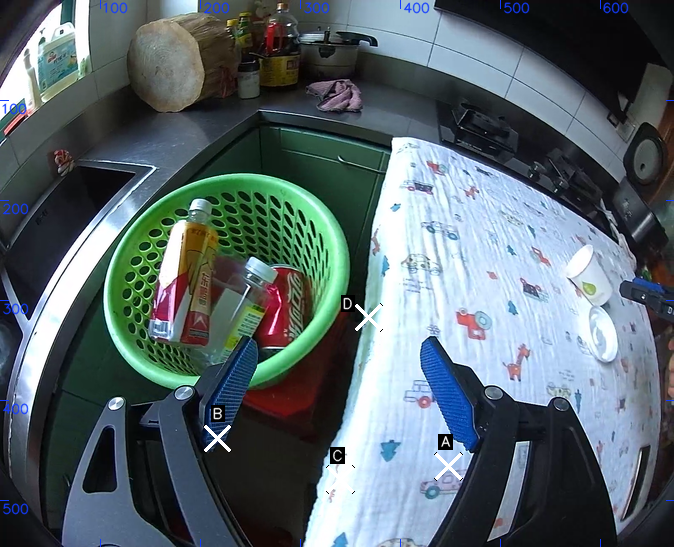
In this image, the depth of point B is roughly 2.5 inches.
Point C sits 6.1 inches from the camera.
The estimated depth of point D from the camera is 10.5 inches.
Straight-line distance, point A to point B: 7.6 inches.
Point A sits 6.2 inches from the camera.
